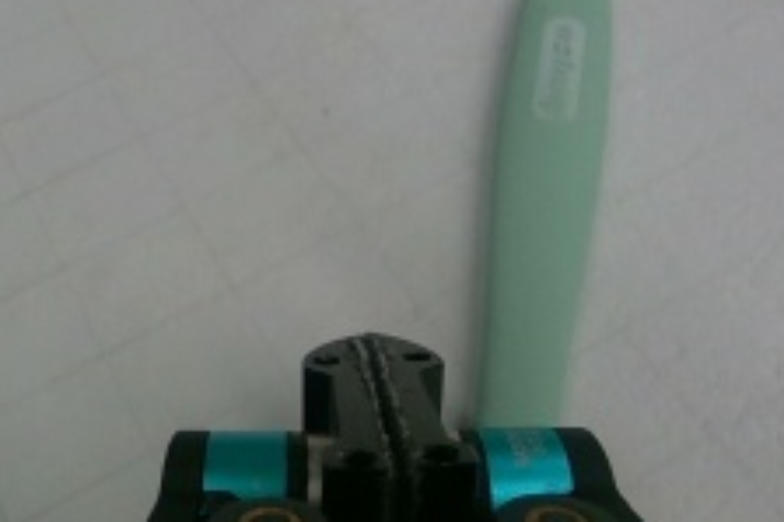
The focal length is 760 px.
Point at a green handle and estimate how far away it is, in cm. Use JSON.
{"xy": [551, 120], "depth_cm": 13.3}
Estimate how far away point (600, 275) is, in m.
0.120
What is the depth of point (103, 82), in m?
0.150
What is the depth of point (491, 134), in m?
0.134
